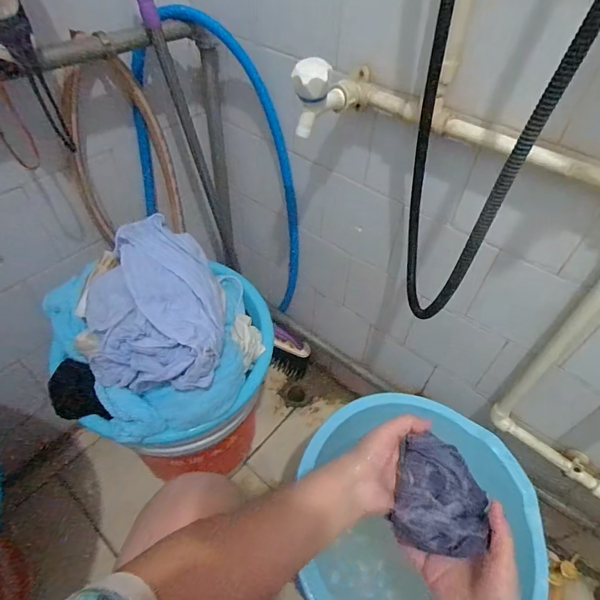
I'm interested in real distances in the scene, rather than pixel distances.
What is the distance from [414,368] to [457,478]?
16.91 inches

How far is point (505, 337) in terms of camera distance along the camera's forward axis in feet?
2.064

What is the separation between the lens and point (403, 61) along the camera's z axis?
0.483 metres

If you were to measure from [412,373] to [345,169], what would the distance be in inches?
17.46

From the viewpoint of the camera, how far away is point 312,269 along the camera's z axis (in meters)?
0.879

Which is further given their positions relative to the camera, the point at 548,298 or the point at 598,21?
the point at 548,298

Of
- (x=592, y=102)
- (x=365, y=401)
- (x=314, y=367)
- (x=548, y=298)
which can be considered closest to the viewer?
(x=592, y=102)

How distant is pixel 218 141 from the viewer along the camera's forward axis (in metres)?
0.782

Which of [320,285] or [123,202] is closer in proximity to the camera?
[123,202]

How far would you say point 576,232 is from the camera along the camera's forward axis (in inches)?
18.66

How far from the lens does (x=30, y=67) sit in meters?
0.450

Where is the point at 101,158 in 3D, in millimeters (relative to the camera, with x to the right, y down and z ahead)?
(-330, -235, 660)

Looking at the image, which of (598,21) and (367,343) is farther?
(367,343)

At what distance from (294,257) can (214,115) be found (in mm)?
317

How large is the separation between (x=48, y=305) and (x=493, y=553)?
0.688 metres

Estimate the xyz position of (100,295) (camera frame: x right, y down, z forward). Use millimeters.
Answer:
(-271, -6, 540)

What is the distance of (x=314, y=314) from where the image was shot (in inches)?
37.78

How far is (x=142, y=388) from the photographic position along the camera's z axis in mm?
524

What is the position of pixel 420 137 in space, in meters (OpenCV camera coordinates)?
(0.148, -0.199, 0.488)

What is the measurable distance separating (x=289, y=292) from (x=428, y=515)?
629 mm

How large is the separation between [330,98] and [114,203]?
445mm

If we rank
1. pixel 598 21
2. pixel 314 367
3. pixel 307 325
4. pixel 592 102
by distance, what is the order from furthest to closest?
pixel 314 367 > pixel 307 325 > pixel 592 102 > pixel 598 21

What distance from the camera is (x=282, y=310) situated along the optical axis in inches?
38.94
